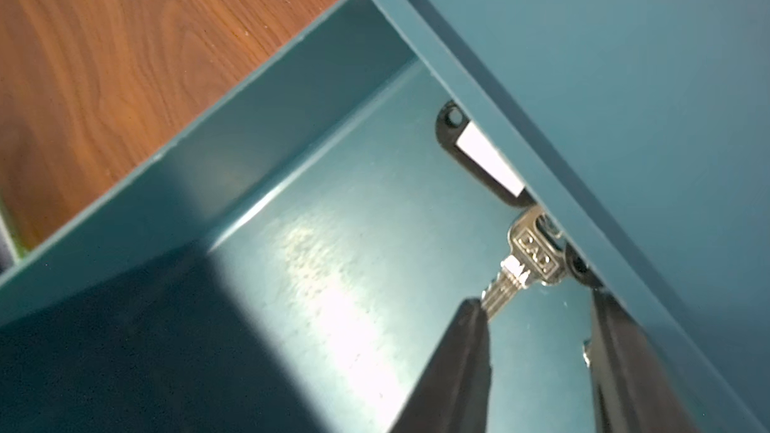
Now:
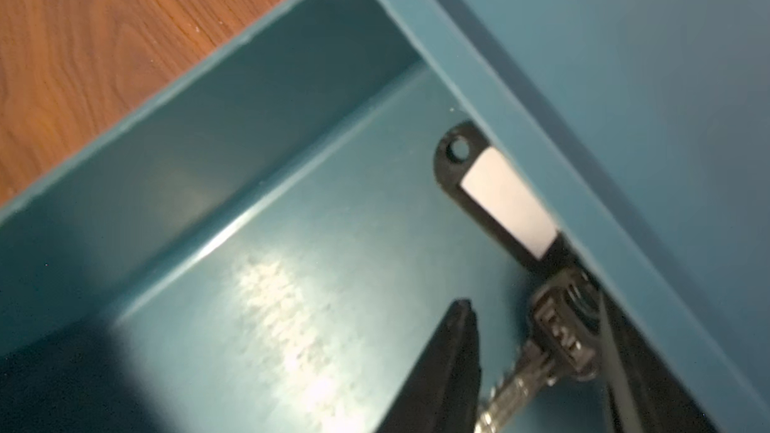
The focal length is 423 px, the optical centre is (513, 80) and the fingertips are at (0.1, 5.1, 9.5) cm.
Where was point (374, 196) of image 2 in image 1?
[391, 154]
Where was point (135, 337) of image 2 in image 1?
[225, 257]
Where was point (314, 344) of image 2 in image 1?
[352, 262]
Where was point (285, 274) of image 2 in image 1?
[328, 212]
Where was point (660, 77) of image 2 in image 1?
[588, 64]
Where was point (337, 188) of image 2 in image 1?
[364, 150]
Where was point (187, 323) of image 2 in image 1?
[261, 248]
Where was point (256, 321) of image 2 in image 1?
[310, 245]
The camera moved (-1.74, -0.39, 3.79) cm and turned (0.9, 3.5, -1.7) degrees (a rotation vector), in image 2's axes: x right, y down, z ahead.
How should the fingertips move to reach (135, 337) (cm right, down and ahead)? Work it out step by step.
Same point in image 1: (225, 257)
Lens distortion: small
With the camera's turn undone = (225, 257) rotated by (-0.9, -3.5, 1.7) degrees = (178, 264)
Disparity in y = 264 - 337 = -73 px
Pixels from centre = 264 - 80 = 184 px
Depth = (focal length * move down - pixels from centre * move ahead) / disparity = (423 * (-0.39) - 184 * 3.79) / (-73) = (-164.97 - 697.36) / (-73) = -862.33 / (-73) = 11.8 cm
Right of the camera ≈ -10.6 cm
Down from the camera ≈ 6.7 cm
Offset = (right, down, depth) - fingertips = (-10.6, 6.7, 11.8) - (0.1, 5.1, 9.5) = (-10.7, 1.6, 2.3) cm
Between the fingers? no
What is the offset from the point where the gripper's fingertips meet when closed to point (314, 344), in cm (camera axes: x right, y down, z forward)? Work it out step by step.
Same point in image 1: (352, 262)
Lens distortion: small
With the camera's turn undone = (352, 262) rotated by (-0.9, -3.5, 1.7) degrees = (315, 269)
Disparity in y = 269 - 344 = -75 px
Pixels from centre = 269 - 80 = 189 px
Depth = (focal length * move down - pixels from centre * move ahead) / disparity = (423 * (-0.39) - 189 * 3.79) / (-75) = (-164.97 - 716.31) / (-75) = -881.28 / (-75) = 11.8 cm
Right of the camera ≈ -5.5 cm
Down from the camera ≈ 6.9 cm
Offset = (right, down, depth) - fingertips = (-5.5, 6.9, 11.8) - (0.1, 5.1, 9.5) = (-5.6, 1.8, 2.3) cm
Between the fingers? no
